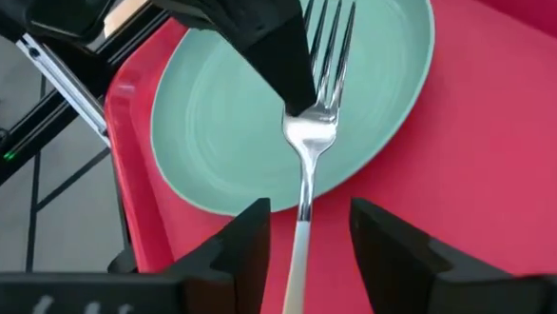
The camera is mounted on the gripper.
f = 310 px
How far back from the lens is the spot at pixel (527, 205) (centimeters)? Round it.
16
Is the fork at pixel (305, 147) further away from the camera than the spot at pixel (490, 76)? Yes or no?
no
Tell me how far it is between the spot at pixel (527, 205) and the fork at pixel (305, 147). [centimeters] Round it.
13
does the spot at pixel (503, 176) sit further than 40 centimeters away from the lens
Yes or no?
no
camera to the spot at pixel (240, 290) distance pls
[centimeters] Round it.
6
